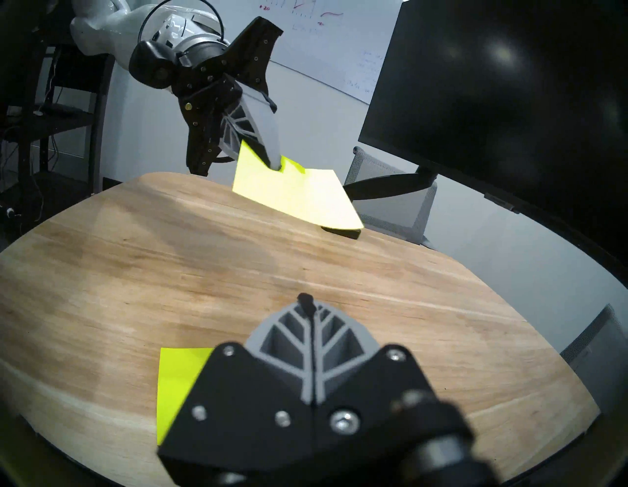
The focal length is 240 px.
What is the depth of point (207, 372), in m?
0.06
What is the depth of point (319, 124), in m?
1.66
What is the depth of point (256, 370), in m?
0.07
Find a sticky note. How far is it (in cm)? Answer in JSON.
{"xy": [310, 195], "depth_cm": 15.0}
